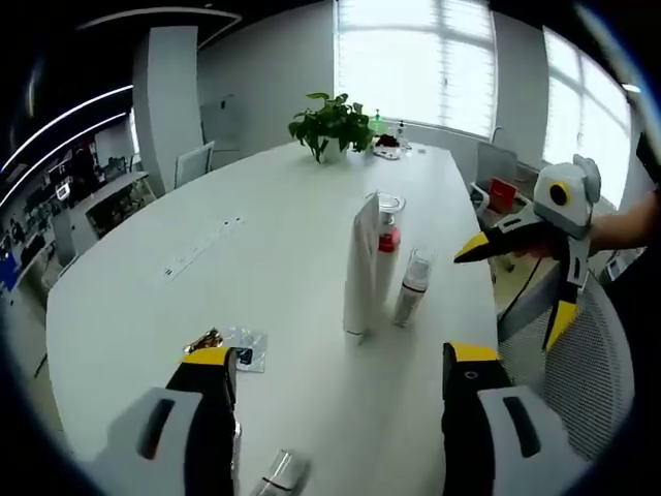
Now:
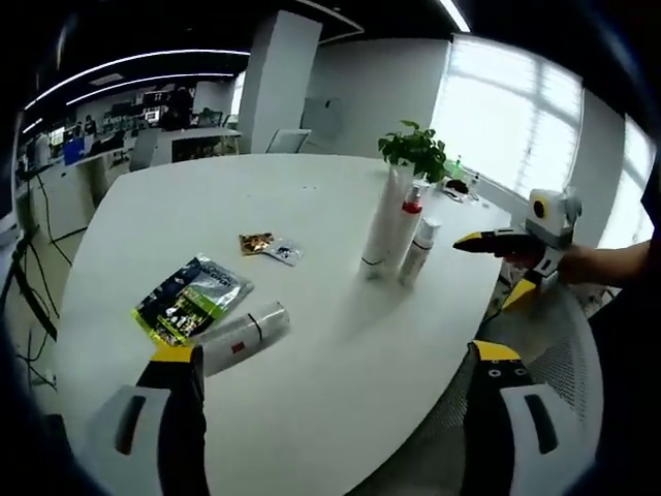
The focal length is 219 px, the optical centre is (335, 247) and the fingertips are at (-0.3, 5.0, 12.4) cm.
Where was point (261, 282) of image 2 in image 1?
[243, 417]
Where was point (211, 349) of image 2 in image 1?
out of view
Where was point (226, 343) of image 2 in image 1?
out of view
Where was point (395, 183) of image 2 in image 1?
[361, 228]
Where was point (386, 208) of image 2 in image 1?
[359, 262]
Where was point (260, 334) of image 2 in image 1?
[285, 488]
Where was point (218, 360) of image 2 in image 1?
out of view
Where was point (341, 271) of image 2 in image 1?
[322, 349]
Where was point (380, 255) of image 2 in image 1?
[366, 319]
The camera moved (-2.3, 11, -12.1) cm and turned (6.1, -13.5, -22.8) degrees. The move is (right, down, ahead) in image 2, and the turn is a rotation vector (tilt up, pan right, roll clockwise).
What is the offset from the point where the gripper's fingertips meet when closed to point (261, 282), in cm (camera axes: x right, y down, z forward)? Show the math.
Match in image 1: (243, 417)
Lens distortion: too large to triangulate
Depth by eye ≈ 30.7 cm
Right of the camera ≈ -10.9 cm
Down from the camera ≈ 5.2 cm
From the fingertips = (right, down, depth) - fingertips = (-10.9, 5.2, 30.7) - (-0.3, 5.0, 12.4) = (-10.6, 0.2, 18.3) cm
Would the fingertips close on that exact spot? no
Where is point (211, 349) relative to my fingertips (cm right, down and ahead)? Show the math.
Match in image 1: out of view, so can't triangulate
Depth by eye ≈ 17.6 cm
Right of the camera ≈ -12.5 cm
Down from the camera ≈ 10.3 cm
From the fingertips = (right, down, depth) - fingertips = (-12.5, 10.3, 17.6) - (-0.3, 5.0, 12.4) = (-12.2, 5.3, 5.2) cm
Would the fingertips close on that exact spot? no
